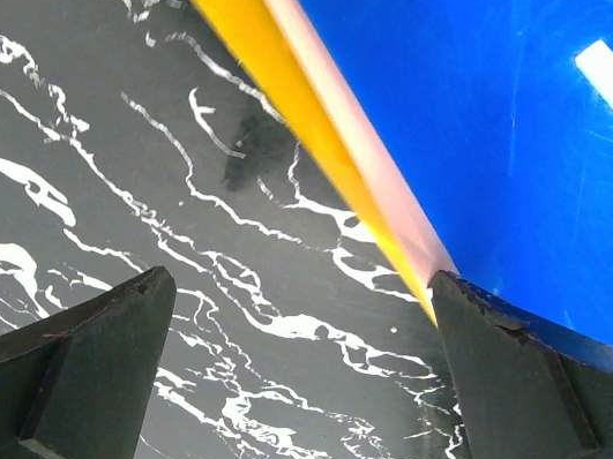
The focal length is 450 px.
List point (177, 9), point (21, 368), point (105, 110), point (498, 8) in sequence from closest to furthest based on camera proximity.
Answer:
1. point (21, 368)
2. point (498, 8)
3. point (177, 9)
4. point (105, 110)

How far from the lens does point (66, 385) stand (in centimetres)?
8.5

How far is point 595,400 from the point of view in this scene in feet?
0.217

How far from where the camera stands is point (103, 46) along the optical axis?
0.469ft

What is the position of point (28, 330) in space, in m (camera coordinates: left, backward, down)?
(0.056, -0.090, 0.020)

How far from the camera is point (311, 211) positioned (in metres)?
0.165

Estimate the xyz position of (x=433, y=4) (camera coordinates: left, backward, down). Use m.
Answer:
(-0.033, -0.114, -0.058)

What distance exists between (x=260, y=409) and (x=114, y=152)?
0.157m

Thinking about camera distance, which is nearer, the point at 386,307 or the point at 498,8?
the point at 498,8

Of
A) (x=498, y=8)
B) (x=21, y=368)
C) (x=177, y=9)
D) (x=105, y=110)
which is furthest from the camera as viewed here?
(x=105, y=110)

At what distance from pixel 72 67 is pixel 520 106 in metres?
0.142

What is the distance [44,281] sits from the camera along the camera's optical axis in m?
0.217

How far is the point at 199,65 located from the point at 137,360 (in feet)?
0.294

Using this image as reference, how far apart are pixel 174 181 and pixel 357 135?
7.2 centimetres

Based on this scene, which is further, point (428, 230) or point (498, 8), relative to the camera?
point (428, 230)

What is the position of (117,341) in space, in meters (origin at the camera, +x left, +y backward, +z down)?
(0.045, -0.106, 0.026)

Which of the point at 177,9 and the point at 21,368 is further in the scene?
the point at 177,9

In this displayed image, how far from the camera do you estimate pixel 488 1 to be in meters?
0.110

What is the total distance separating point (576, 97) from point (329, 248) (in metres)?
0.095

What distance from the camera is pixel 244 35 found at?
5.21 inches

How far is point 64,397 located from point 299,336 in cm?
13.0

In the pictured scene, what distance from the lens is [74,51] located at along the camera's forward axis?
0.146 metres

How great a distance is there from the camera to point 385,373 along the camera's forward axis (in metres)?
0.210
